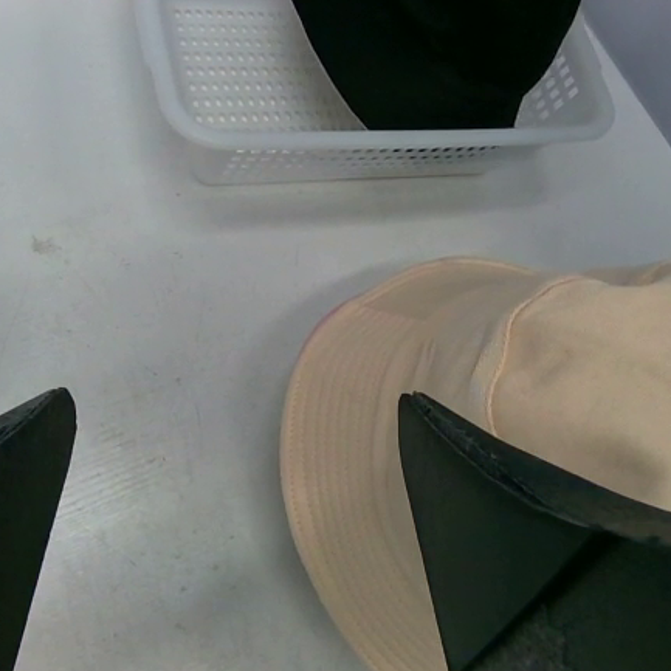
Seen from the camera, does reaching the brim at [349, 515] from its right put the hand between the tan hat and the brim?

Yes.

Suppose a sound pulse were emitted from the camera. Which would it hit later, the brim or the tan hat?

The brim.

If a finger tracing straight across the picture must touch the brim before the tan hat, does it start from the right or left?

Left.

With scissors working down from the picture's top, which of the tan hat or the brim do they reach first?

The tan hat.

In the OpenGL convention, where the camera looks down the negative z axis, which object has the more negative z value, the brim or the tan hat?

The brim.

